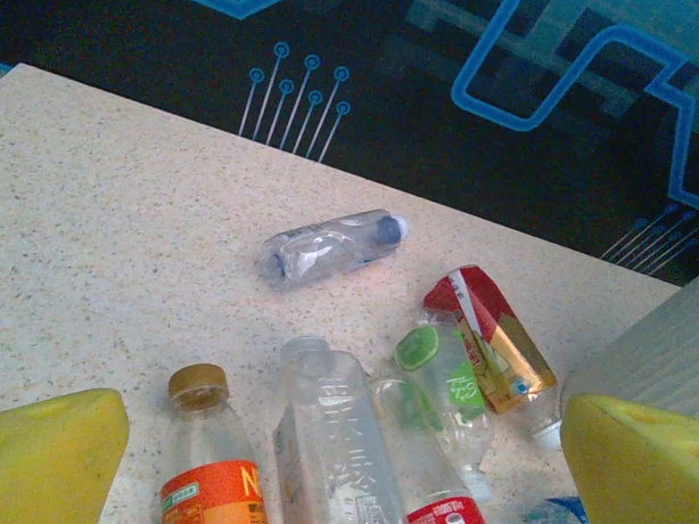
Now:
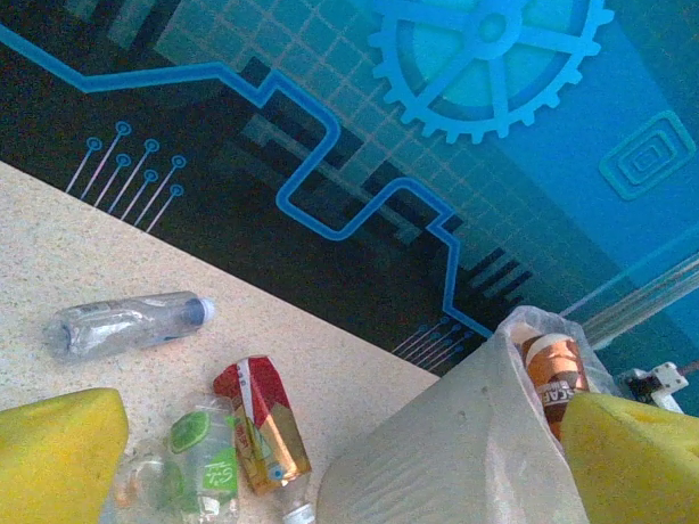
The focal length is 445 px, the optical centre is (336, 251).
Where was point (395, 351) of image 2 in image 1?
[605, 255]
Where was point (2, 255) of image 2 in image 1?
[203, 199]
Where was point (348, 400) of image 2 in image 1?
[566, 312]
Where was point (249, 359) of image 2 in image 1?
[461, 270]
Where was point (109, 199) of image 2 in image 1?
[279, 134]
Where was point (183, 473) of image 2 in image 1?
[425, 389]
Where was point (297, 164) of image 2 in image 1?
[473, 43]
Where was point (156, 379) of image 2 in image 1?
[366, 302]
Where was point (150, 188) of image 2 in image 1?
[317, 112]
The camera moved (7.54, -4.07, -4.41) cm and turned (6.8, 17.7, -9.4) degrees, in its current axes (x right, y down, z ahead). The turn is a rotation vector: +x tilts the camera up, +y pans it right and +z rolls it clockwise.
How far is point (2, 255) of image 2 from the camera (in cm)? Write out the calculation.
Same point in image 1: (203, 199)
Lens distortion: small
Without the rotation = (203, 199) rotated by (-6.8, -17.7, 9.4) degrees = (43, 212)
Disparity in y = 212 - 255 = -43 px
Pixels from centre = 212 - 251 = -39 px
Depth = (focal length * move down - pixels from centre * move ahead) / disparity = (445 * (-4.07) - (-39) * (-4.41)) / (-43) = (-1811.15 - 171.99) / (-43) = -1983.14 / (-43) = 46.1 cm
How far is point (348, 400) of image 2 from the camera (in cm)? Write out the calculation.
Same point in image 1: (566, 312)
Lens distortion: small
Without the rotation = (566, 312) rotated by (-6.8, -17.7, 9.4) degrees = (400, 382)
Disparity in x = 400 - 348 = 52 px
Pixels from centre = 400 - 336 = 64 px
Depth = (focal length * move right - pixels from centre * move ahead) / disparity = (445 * 7.54 - 64 * (-4.41)) / 52 = (3355.3 - (-282.24)) / 52 = 3637.54 / 52 = 70.0 cm
